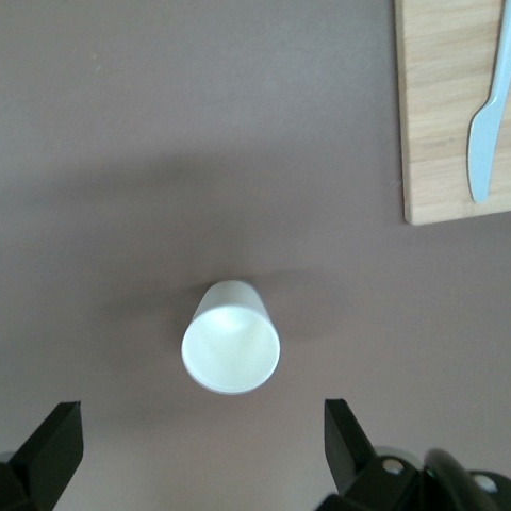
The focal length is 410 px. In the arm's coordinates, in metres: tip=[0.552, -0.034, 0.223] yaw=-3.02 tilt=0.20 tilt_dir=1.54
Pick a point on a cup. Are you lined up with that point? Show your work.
Cup: at (231, 340)
Where the gripper would land: (223, 246)
Offset right in the image ≈ 0.007 m
Offset up in the image ≈ -0.082 m
Image right, in the arm's axes = (cos(yaw), sin(yaw)) = (cos(-3.02), sin(-3.02)) = (-0.993, -0.121)
Image up, in the arm's axes = (-sin(yaw), cos(yaw)) = (0.121, -0.993)
Move = offset right × image right + offset up × image up = 0.007 × (-0.993, -0.121) + (-0.082) × (0.121, -0.993) = (-0.017, 0.081) m
Target = tip + move = (0.552, -0.034) + (-0.017, 0.081) = (0.535, 0.047) m
Distance to move = √((-0.017)² + 0.081²) = 0.083 m
Lined up (within 0.02 m)? 0.083 ≥ 0.02, so no
